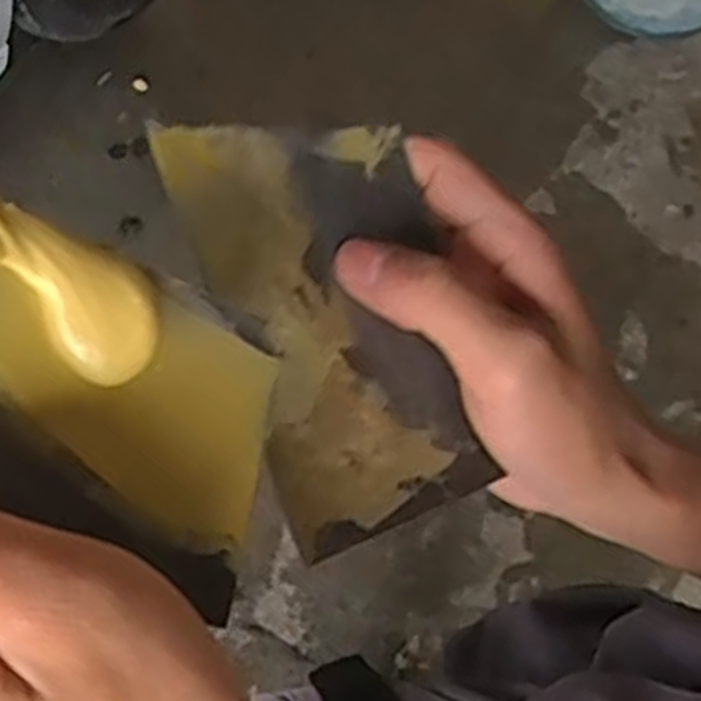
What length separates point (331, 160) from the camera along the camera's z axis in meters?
0.309

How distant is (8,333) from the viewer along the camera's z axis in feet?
0.665

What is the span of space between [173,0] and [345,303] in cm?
150.8

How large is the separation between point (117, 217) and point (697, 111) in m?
0.933

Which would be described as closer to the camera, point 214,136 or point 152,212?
point 214,136

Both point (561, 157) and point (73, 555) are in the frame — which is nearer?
point (73, 555)

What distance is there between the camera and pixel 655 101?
168.7cm

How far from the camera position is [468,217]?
0.317m

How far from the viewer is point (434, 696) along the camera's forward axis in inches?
19.66

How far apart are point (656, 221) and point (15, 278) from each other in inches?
60.12

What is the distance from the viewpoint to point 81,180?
4.781ft

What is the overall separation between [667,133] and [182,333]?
5.135 ft

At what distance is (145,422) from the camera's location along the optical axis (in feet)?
0.751

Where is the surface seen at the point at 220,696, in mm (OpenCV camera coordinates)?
(-26, 69, 206)

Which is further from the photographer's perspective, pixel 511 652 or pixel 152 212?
pixel 152 212

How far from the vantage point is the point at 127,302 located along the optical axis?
211 mm

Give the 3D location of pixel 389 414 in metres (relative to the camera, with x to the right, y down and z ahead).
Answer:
(0.011, 0.019, 0.311)

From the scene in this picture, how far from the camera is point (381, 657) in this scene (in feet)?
4.398

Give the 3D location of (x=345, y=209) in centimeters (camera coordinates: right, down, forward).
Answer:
(-0.2, -4.3, 31.1)

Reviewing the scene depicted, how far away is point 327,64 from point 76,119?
0.402m

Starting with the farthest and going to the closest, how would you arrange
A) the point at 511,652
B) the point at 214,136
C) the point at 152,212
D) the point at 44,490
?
the point at 152,212, the point at 511,652, the point at 214,136, the point at 44,490

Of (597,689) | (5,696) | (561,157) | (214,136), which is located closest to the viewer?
(5,696)

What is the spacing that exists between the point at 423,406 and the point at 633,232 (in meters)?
1.374
